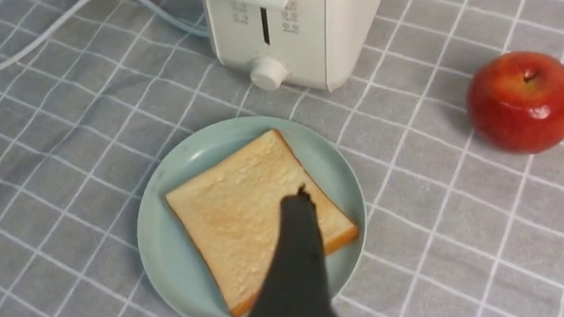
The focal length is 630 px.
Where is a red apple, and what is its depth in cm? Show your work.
Location: (522, 100)
Endpoints: (524, 52), (524, 153)
Size in the image = 153 - 52 = 101 px
True size ≈ 7.9 cm
Depth = focal length × true size / size in the image = 630 × 7.9 / 101 = 49.3 cm
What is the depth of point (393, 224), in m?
0.51
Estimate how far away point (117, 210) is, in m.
0.56
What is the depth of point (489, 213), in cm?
49.6
